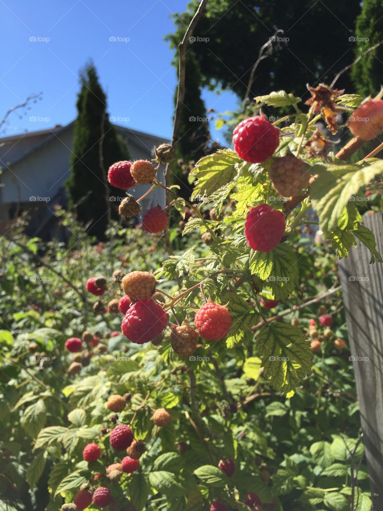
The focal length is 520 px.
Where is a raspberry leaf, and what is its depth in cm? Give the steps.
Position in the image: (284, 355)
Edge pixels: (276, 322), (293, 394)
Size in pixels = sqrt((293 - 276)^2 + (394 - 322)^2) = 74 px
True size ≈ 3.9 cm
Distance from the camera = focal length * true size / size in pixels = 520 * 3.9 / 74 = 27.4 cm
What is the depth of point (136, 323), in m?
0.256
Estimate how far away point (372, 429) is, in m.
0.377
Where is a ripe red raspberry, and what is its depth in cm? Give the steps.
Position in the image: (264, 228)
Edge pixels: (260, 251), (267, 205)
Size in pixels = sqrt((267 - 260)^2 + (251 - 205)^2) = 47 px
True size ≈ 2.1 cm
Distance from the camera = focal length * true size / size in pixels = 520 * 2.1 / 47 = 23.2 cm
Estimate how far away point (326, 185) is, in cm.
20.1
